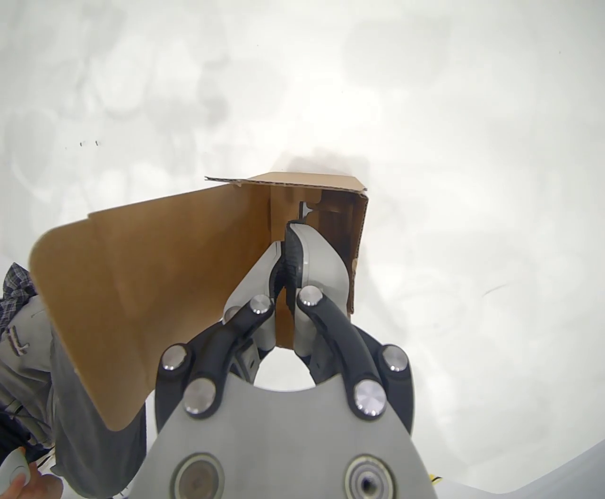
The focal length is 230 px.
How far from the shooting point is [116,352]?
0.08 metres

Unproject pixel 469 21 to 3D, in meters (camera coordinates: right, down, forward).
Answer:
(0.130, -0.159, 0.139)

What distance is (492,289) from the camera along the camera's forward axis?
20.3 centimetres

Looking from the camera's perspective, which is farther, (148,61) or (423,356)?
(423,356)

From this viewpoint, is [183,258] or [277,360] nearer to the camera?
[183,258]

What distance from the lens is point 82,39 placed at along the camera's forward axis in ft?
0.64

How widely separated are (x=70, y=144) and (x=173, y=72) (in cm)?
15.3

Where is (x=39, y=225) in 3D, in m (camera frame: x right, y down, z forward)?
(-0.336, -0.024, 0.289)

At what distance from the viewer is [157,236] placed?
0.290 feet

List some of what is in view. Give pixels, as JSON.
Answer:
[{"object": "open carton", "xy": [320, 189]}]

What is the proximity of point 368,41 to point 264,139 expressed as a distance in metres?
0.11

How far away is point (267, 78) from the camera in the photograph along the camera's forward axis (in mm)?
181

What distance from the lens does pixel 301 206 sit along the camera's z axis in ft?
0.61

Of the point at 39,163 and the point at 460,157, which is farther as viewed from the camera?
the point at 39,163

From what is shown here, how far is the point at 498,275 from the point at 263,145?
0.25 metres

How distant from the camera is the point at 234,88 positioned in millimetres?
189

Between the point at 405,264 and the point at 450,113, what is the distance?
0.13 meters

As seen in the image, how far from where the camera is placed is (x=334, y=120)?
183mm
